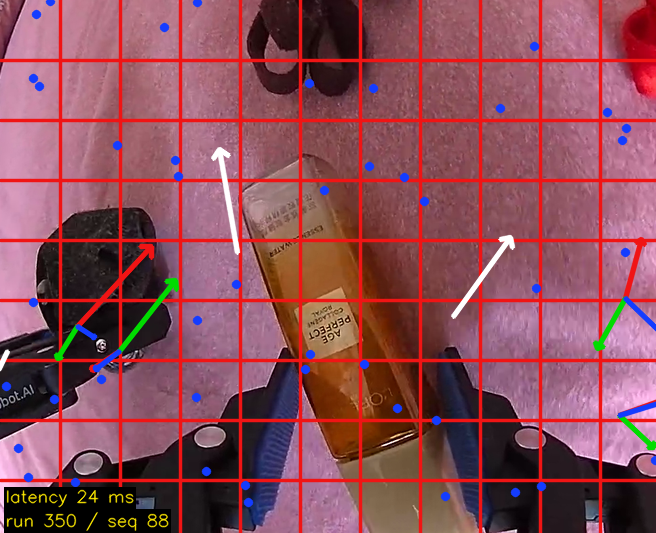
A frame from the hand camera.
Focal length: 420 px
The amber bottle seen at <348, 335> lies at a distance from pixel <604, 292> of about seven centimetres.
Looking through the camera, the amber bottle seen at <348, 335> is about ten centimetres away.
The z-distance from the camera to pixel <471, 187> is ten centimetres.
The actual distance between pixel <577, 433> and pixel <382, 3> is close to fourteen centimetres.
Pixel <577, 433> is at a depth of nine centimetres.
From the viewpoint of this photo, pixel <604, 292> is nine centimetres away.
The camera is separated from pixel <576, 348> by nine centimetres.
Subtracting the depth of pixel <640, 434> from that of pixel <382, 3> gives four centimetres.
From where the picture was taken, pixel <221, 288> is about fifteen centimetres away.
